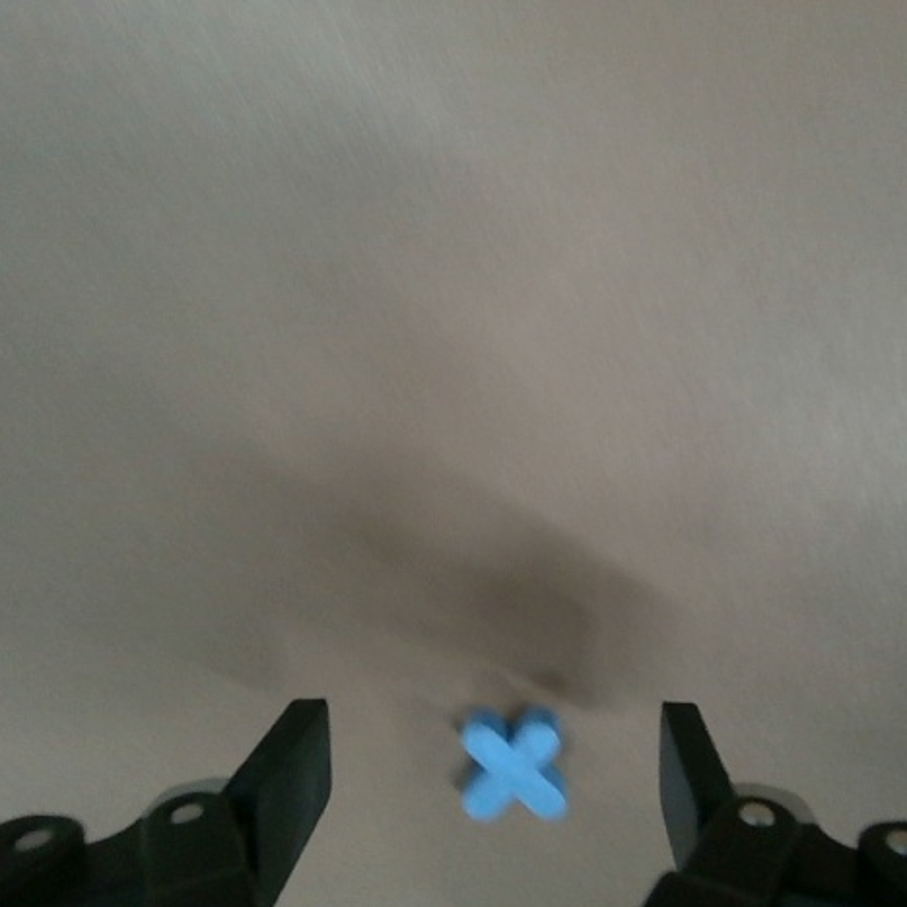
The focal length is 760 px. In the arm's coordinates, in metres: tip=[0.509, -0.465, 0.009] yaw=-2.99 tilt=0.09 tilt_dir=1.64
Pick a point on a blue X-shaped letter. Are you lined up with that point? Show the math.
Blue X-shaped letter: at (513, 768)
Where the gripper would land: (496, 733)
Error right in the image: about 0.004 m
Error up in the image: about -0.009 m
Image right, in the arm's axes = (cos(yaw), sin(yaw)) = (cos(-2.99), sin(-2.99)) = (-0.989, -0.151)
Image up, in the arm's axes = (-sin(yaw), cos(yaw)) = (0.151, -0.989)
Move = error right * image right + error up * image up = 0.004 * (-0.989, -0.151) + (-0.009) * (0.151, -0.989) = (-0.005, 0.008) m
Target = tip + move = (0.509, -0.465) + (-0.005, 0.008) = (0.504, -0.457) m
Length of the move = sqrt((-0.005)^2 + 0.008^2) = 0.009 m
Lined up (within 0.02 m)? 0.009 < 0.02, so yes
